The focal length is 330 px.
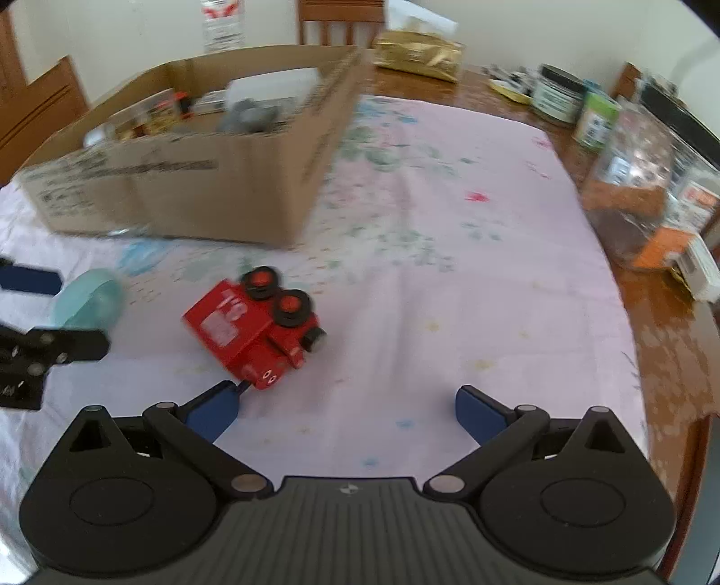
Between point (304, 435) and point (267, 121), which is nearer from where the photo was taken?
point (304, 435)

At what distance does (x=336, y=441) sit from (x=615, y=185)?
0.307 meters

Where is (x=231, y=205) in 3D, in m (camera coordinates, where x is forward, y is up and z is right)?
(0.168, 0.056, -0.063)

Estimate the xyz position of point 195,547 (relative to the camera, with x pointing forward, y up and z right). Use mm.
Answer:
(37, -36, -23)

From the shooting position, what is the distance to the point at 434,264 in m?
0.195

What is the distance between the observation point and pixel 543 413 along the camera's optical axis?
82mm

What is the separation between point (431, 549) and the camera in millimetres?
40

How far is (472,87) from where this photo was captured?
1.317ft

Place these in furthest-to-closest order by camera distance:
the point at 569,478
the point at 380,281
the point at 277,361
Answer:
the point at 380,281 > the point at 277,361 > the point at 569,478

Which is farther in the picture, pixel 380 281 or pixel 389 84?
pixel 389 84

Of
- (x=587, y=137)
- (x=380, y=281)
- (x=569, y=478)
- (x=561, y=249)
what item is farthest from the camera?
(x=587, y=137)

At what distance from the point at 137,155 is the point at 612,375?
30.2cm

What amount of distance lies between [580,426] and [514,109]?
1.506 feet

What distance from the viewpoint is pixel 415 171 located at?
24.9 centimetres

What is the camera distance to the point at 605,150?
212mm

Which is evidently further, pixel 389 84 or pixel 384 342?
pixel 389 84

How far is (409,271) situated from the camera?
0.628ft

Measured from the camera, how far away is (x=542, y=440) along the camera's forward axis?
7.7 centimetres

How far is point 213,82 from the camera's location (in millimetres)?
312

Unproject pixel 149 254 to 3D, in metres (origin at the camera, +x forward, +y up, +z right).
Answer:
(0.197, 0.037, -0.136)

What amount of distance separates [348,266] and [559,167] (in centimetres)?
26.8

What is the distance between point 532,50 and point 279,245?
1373mm

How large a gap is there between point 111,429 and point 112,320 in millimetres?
126
